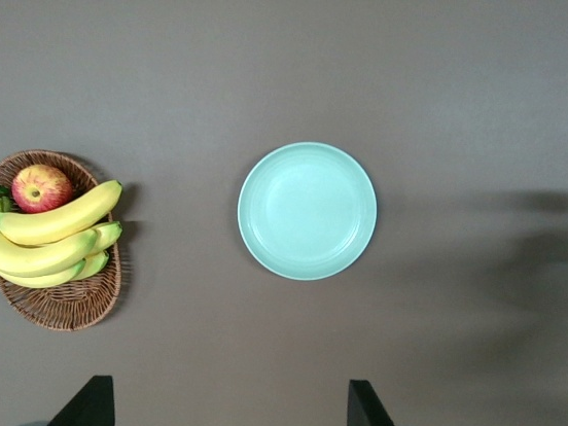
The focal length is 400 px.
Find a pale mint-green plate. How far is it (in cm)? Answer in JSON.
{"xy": [307, 208], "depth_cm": 59.2}
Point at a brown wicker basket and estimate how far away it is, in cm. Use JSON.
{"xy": [73, 306], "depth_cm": 64.5}
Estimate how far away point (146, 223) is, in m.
0.62
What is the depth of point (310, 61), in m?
0.55
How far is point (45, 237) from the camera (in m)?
0.54
